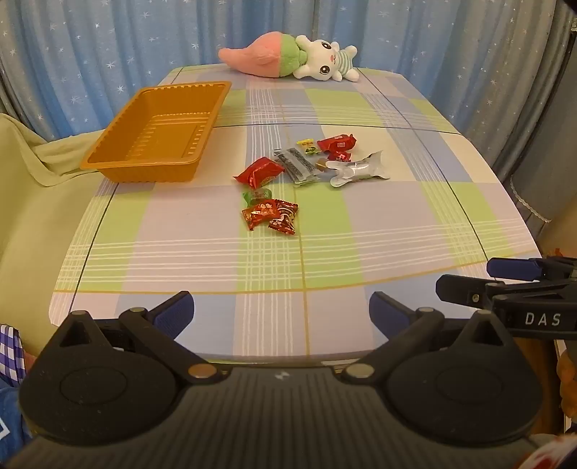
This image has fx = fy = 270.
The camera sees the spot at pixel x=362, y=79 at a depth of 0.696 m.
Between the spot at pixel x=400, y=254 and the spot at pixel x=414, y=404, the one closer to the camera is the spot at pixel x=414, y=404.
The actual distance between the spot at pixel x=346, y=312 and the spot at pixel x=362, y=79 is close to 0.703 m.
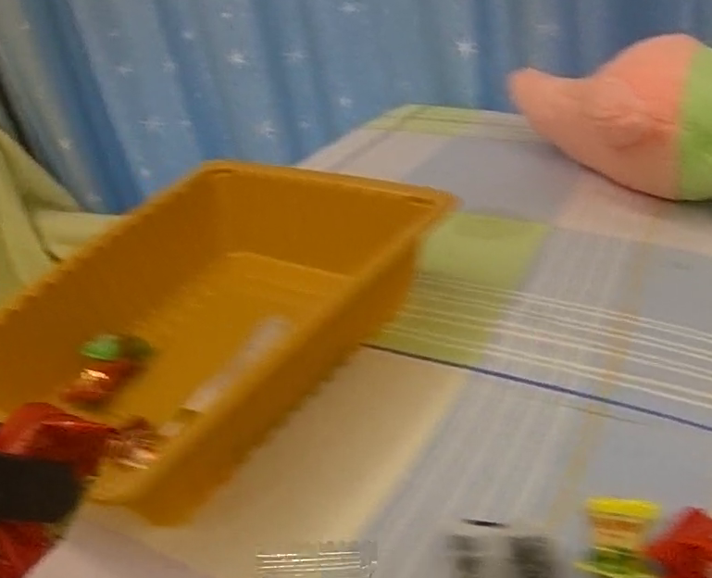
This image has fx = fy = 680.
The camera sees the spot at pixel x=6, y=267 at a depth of 1.213 m.
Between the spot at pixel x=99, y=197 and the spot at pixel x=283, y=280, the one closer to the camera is the spot at pixel x=283, y=280.
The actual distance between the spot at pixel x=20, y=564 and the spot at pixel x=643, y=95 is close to 0.481 m.
